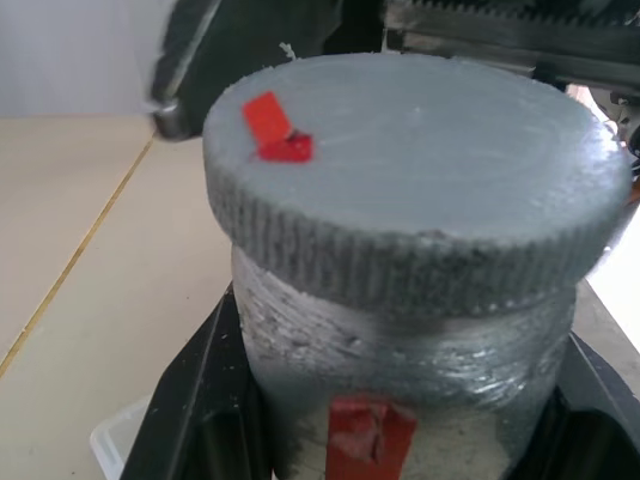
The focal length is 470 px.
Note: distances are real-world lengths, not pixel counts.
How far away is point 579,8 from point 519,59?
0.039 ft

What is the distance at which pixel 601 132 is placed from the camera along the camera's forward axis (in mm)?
61

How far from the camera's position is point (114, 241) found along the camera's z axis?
1.296 ft

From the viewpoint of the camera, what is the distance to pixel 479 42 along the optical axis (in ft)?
0.29

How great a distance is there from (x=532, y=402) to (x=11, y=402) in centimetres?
30.0

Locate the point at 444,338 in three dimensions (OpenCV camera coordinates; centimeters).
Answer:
(1.4, 1.1, 5.1)

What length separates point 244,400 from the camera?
0.06 m

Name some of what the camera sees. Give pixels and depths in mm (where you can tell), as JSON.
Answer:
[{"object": "lid", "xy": [416, 175]}, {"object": "jar", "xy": [407, 409], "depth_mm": 54}]

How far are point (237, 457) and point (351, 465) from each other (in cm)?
1.5

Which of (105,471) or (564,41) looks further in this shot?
(105,471)

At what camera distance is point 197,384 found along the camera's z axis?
2.47 inches

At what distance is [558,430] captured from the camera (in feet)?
0.20

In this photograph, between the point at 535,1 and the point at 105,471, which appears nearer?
the point at 535,1

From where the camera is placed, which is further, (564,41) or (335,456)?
(564,41)

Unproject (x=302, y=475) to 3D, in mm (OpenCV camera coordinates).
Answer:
(-3, 33, 66)

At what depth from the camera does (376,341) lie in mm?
52

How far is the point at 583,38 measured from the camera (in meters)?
0.08

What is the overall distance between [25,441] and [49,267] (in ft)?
0.52
